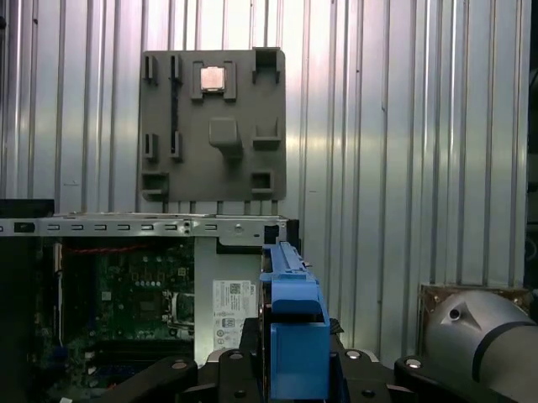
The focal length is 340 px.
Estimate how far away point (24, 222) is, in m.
0.313
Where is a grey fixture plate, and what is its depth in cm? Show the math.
Pixel: (213, 104)
Endpoints: (212, 51), (212, 200)
Span in the image = 200 - 51 = 149 px
Physical span ≈ 21.6 cm
Depth = focal length * physical span / span in the image = 340 * 21.6 / 149 = 49.3 cm
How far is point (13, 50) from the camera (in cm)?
48.5
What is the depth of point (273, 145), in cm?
47.3
